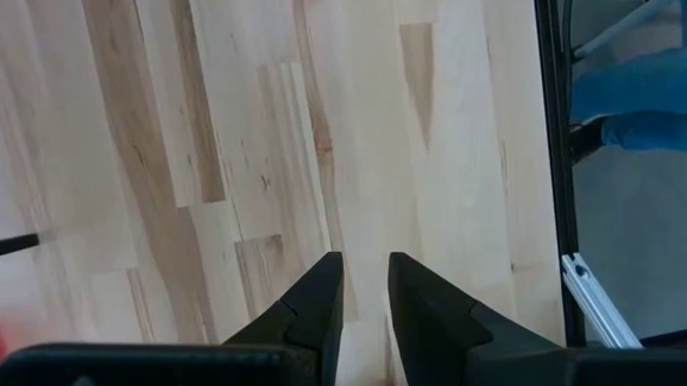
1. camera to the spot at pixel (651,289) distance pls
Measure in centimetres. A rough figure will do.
135 centimetres.
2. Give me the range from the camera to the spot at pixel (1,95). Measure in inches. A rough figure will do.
13 inches.
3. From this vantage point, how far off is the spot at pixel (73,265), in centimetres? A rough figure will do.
34 centimetres.
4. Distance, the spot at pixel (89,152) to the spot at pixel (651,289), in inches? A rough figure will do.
67 inches.
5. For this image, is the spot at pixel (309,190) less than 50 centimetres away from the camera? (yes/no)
Yes.
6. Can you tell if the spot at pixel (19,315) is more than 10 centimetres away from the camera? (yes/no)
Yes.
